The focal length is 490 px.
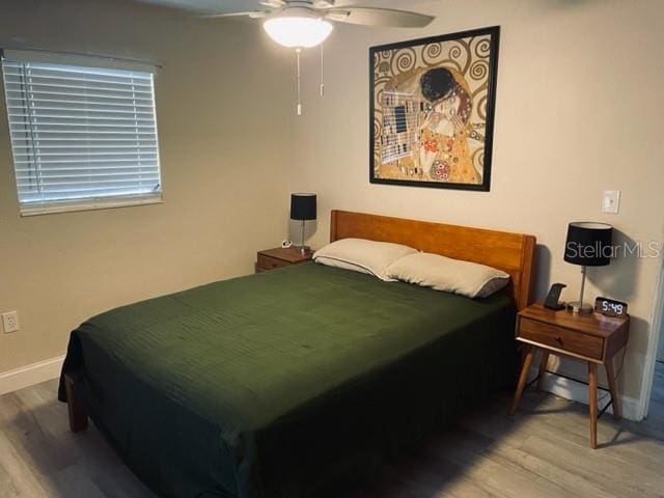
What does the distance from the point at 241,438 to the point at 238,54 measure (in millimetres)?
3009

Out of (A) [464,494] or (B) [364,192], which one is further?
(B) [364,192]

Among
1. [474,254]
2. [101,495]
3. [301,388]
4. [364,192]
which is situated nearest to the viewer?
[301,388]

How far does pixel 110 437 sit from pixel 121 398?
28 cm

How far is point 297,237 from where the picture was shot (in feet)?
14.1

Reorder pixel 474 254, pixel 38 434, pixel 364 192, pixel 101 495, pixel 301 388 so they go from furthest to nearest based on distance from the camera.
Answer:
1. pixel 364 192
2. pixel 474 254
3. pixel 38 434
4. pixel 101 495
5. pixel 301 388

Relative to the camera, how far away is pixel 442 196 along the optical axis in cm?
325

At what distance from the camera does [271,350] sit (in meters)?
2.03

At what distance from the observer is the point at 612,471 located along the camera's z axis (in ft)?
7.36

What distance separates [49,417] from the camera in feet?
8.75

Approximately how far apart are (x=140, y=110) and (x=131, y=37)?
1.45ft

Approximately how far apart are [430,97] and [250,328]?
190 cm

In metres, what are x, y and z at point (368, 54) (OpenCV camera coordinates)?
(0.26, -1.36, 3.46)

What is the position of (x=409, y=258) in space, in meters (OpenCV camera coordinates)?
(0.48, 0.06, 3.07)

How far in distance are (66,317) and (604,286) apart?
126 inches

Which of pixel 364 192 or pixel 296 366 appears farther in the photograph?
pixel 364 192

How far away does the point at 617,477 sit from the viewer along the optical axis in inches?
86.7

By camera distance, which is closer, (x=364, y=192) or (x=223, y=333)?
(x=223, y=333)

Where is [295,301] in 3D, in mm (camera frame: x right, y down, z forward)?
(-200, 284, 2672)

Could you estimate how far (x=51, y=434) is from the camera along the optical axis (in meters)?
2.52

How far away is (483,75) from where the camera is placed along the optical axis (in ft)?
9.55

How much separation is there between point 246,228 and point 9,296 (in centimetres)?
169

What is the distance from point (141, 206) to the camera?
3336 mm
